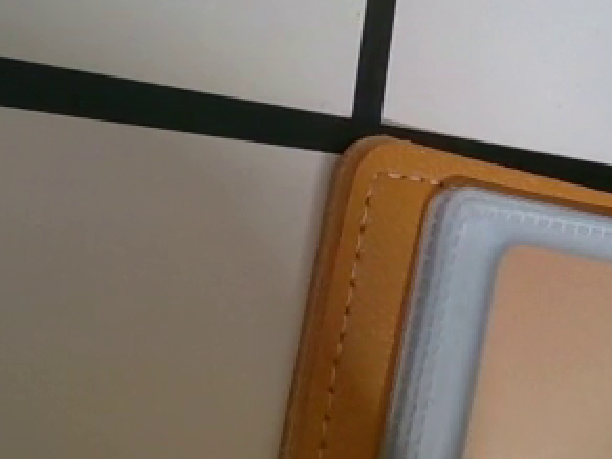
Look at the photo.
1. Tell me how far it is between the surface at (151, 91) and the pale credit card located at (592, 397). In centimeters, please. Use a full sentence.
As the crow flies, the surface at (151, 91) to the pale credit card located at (592, 397) is 6.5 cm.
2. What's the depth to the surface at (15, 355) in centimeters? Use a full sentence.
The image puts the surface at (15, 355) at a depth of 7.4 cm.
3. Can you estimate how far the surface at (422, 254) is from the surface at (130, 451) in centimeters? Use a full sentence.
Measured in 3D, the distance from the surface at (130, 451) to the surface at (422, 254) is 3.6 cm.
4. Could you work out the distance between the surface at (260, 221) and the surface at (15, 355) in centimeters? Use a full sentence.
The Euclidean distance from the surface at (260, 221) to the surface at (15, 355) measures 2.6 cm.
5. Could you estimate how far the surface at (384, 416) is from the camera in centimeters? Use a full sentence.
The surface at (384, 416) lies at roughly 9.2 cm from the camera.
6. How far away from the viewer does the pale credit card located at (592, 397) sit in centimeters? Use a full sentence.
The pale credit card located at (592, 397) appears at a camera distance of 10.2 cm.
